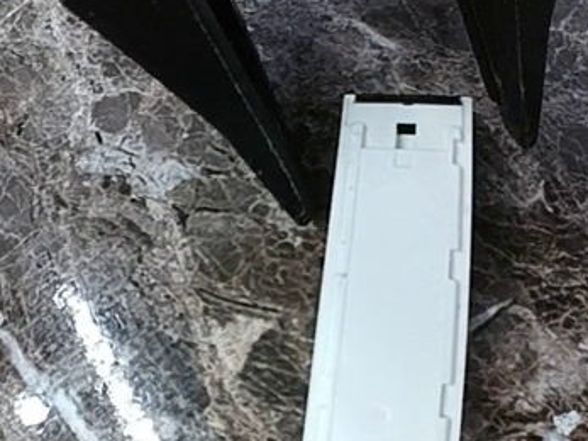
<question>distance the surface at x=419, y=268 and the surface at x=200, y=416</question>
<answer>Roughly 6.2 centimetres in a straight line.</answer>
<question>distance the surface at x=33, y=119 and the surface at x=509, y=226</question>
<answer>Roughly 15.2 centimetres in a straight line.</answer>
<question>distance the surface at x=512, y=217 and the surface at x=258, y=389</question>
<answer>Roughly 7.3 centimetres in a straight line.</answer>
<question>5 centimetres — is the surface at x=419, y=268 closer than that to the camera? (yes/no)</question>
<answer>No.</answer>
<question>I need to know which is nearer the camera, the surface at x=200, y=416 or the surface at x=33, y=119.</question>
<answer>The surface at x=200, y=416 is nearer.</answer>
